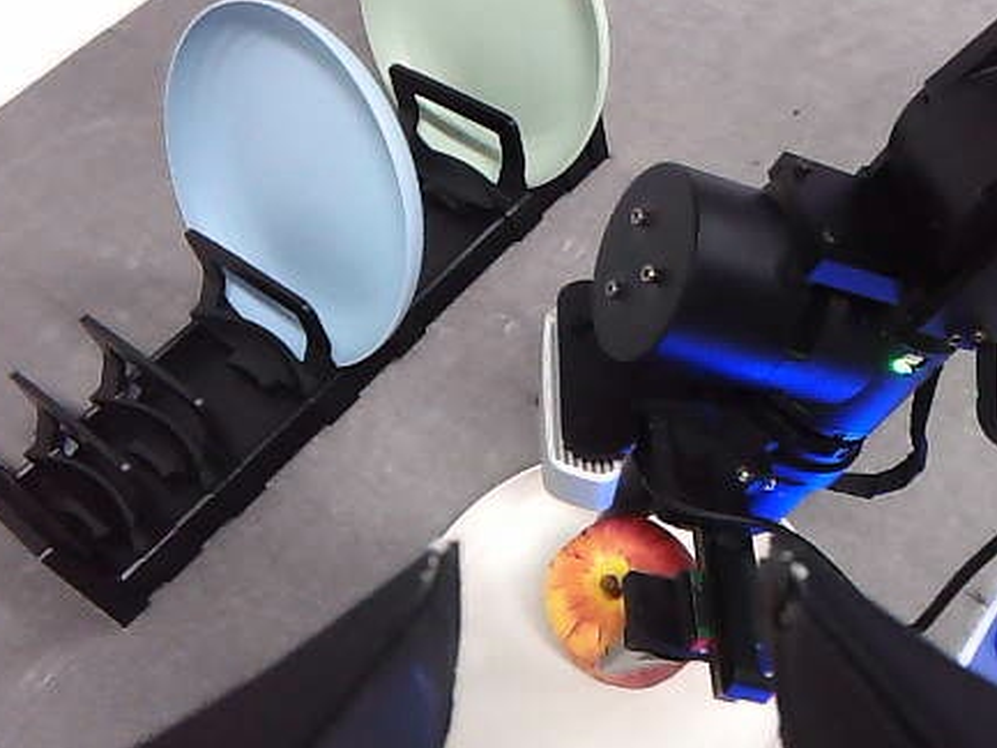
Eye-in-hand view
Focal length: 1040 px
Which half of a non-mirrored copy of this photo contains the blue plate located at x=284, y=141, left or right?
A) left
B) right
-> A
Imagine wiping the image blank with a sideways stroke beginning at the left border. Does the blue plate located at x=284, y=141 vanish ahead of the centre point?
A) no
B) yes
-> B
